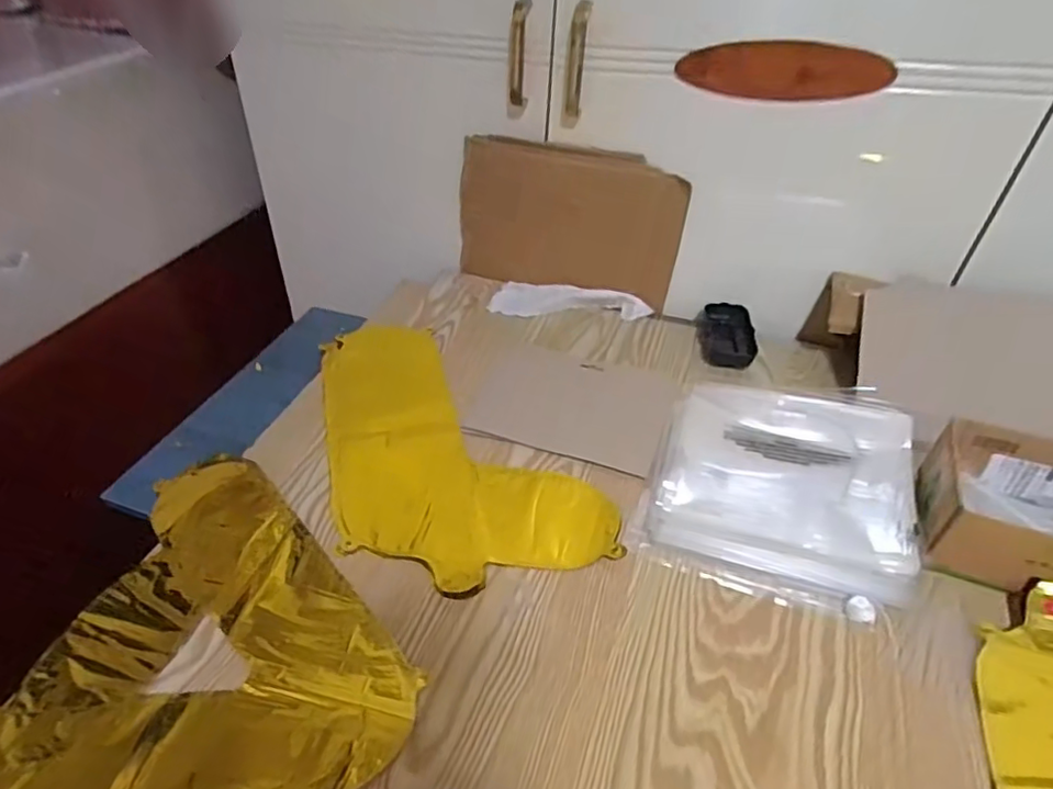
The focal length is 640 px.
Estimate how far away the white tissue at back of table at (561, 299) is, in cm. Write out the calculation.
Edge pixels: (490, 300), (650, 307)
Actual span ~ 20.3 cm
Span in the image = sqrt((650 - 490)**2 + (307 - 300)**2) = 160 px
Distance = focal length * actual span / span in the image = 640 * 20.3 / 160 = 81.2 cm
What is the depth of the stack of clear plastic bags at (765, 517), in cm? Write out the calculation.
Edge pixels: (645, 505), (916, 507)
Actual span ~ 25.8 cm
Span in the image = sqrt((916 - 645)**2 + (507 - 505)**2) = 271 px
Distance = focal length * actual span / span in the image = 640 * 25.8 / 271 = 60.9 cm
